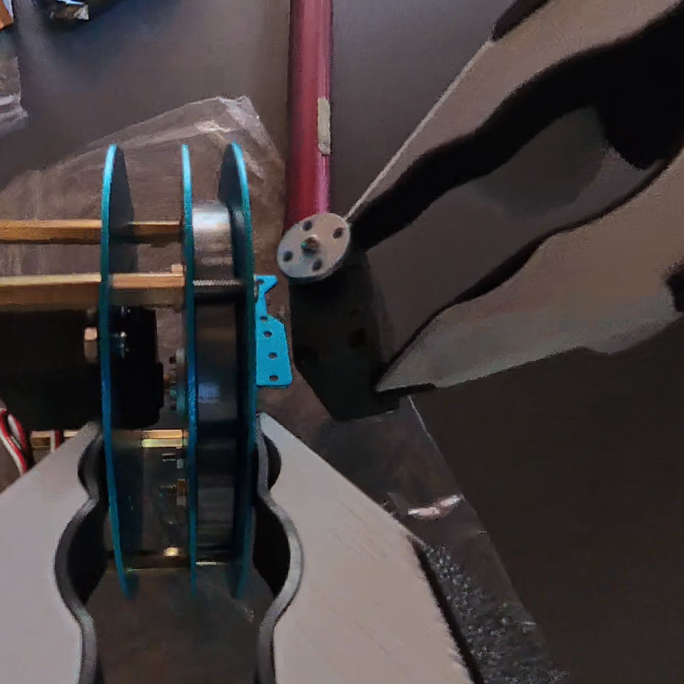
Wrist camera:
- how far away is pixel (50,184) from the camera in this shot
[A] 58.5cm
[B] 30.6cm
- B
- For this image, determine the depth of pixel (216,580).
[A] 19.8cm
[B] 37.8cm
- A
- Is pixel (340,328) nearer than 34cm to the camera or not?
[A] Yes
[B] No
- A
- Camera-to-pixel (569,424) range?
[A] 15.1cm
[B] 23.0cm
[C] 53.6cm
[D] 35.1cm
- B
- Would pixel (626,134) be farther from the viewpoint than pixel (100,498)?
[A] Yes
[B] No
- A
- How far off is pixel (420,575) from whoever took this picture?
[A] 13.8cm
[B] 32.8cm
[C] 8.9cm
[D] 21.3cm
- C
- Length of the straight line joining pixel (626,134) and pixel (50,184)?
[A] 24.1cm
[B] 11.0cm
- A
